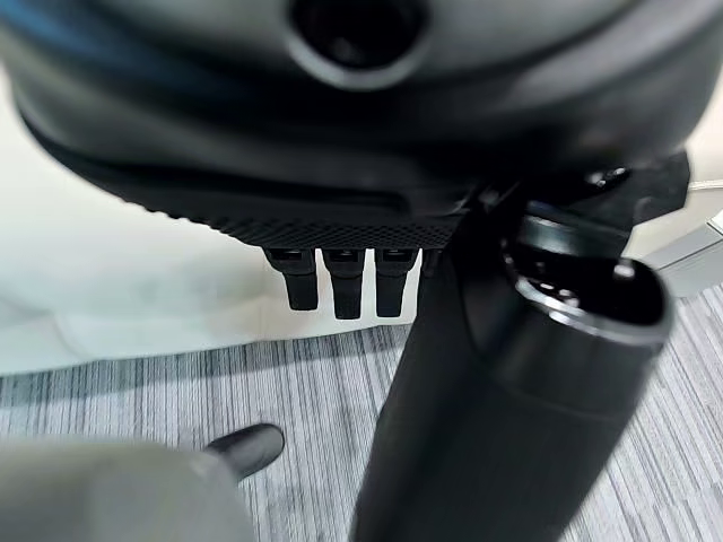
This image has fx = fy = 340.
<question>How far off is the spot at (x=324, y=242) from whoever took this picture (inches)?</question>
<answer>3.5</answer>
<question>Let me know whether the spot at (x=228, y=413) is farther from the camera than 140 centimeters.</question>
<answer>no</answer>
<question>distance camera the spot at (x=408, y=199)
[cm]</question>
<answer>6.1</answer>
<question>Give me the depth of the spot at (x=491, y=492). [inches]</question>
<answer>2.5</answer>
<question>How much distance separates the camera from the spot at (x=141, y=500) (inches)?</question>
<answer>4.9</answer>
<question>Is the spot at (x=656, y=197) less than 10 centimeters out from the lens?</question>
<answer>yes</answer>
